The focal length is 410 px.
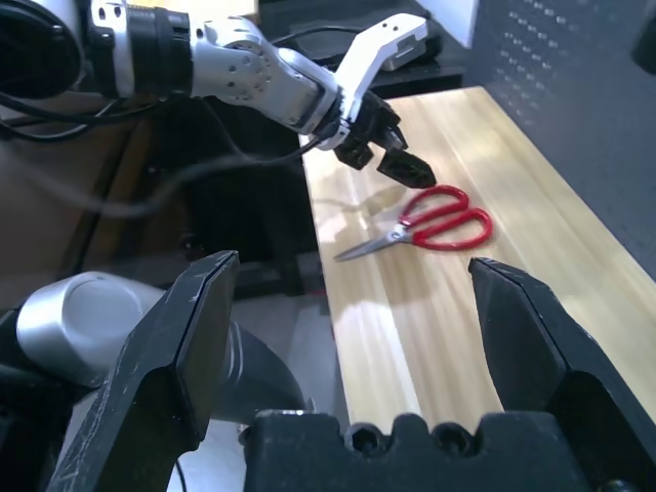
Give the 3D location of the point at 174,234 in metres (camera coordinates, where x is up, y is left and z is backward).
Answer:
(0.038, 0.461, -1.256)

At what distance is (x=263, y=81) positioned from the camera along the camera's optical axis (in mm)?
318

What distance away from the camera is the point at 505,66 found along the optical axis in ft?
1.740

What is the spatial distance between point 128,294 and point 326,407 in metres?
0.643

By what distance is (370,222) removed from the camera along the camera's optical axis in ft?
1.340

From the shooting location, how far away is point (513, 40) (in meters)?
0.505

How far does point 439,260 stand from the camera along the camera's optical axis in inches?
14.58

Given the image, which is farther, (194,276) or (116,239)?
(116,239)

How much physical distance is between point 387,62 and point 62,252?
1.232 m

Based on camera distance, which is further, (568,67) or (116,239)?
(116,239)

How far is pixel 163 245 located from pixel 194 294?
1.220 meters

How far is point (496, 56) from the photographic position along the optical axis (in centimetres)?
54.8

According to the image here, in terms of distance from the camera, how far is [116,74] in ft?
0.899

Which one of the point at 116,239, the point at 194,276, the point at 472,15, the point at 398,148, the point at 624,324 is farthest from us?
the point at 116,239

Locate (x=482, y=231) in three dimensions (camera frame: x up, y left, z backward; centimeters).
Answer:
(1.5, -15.1, -38.9)

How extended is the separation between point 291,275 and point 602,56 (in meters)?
0.793

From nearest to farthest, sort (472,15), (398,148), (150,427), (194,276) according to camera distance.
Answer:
(150,427) → (194,276) → (398,148) → (472,15)

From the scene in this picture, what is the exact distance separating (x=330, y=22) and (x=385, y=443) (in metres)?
1.024

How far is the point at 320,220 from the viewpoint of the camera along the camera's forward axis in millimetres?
417

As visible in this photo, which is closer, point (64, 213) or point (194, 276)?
point (194, 276)

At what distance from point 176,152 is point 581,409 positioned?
3.011 feet

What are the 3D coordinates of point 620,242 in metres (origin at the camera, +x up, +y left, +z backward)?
(0.004, -0.275, -0.376)

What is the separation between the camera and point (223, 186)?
968 mm
